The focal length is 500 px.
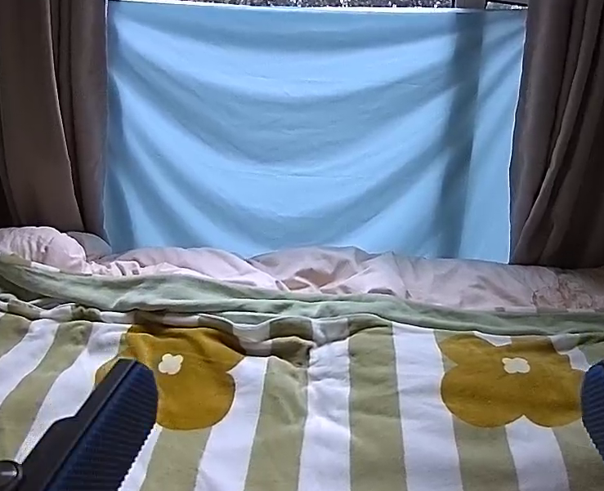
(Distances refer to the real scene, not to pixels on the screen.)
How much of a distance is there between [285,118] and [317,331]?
0.568m

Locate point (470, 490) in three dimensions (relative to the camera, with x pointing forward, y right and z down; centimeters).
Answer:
(55.1, 20.2, 31.2)

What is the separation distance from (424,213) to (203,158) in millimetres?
577

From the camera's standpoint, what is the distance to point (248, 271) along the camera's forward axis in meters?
0.989

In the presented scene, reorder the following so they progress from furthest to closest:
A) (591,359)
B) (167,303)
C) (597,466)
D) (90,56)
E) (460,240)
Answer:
1. (460,240)
2. (90,56)
3. (167,303)
4. (591,359)
5. (597,466)

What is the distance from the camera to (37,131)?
1.040m

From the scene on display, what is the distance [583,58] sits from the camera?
85.5cm

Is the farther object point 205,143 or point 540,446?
point 205,143

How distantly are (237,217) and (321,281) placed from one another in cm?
36.9

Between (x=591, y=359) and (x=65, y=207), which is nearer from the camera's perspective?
(x=591, y=359)

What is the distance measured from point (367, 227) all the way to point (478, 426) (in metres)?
0.714

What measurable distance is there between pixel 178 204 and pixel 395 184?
1.833 ft

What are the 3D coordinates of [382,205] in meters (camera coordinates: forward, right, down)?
(1.247, 0.201, -0.100)

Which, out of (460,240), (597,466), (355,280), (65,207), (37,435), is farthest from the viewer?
(460,240)

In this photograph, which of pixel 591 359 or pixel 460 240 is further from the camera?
pixel 460 240

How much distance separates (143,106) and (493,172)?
0.892 metres

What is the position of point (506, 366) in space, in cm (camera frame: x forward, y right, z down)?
(70.3, 30.6, 18.8)

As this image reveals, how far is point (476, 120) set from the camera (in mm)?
1140

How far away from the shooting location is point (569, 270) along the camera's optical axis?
102.6 centimetres

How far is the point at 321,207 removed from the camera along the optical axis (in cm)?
125.7

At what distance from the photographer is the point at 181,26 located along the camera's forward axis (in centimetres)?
109.9

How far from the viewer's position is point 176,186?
125.6 cm

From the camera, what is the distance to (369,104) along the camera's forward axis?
1.149 m
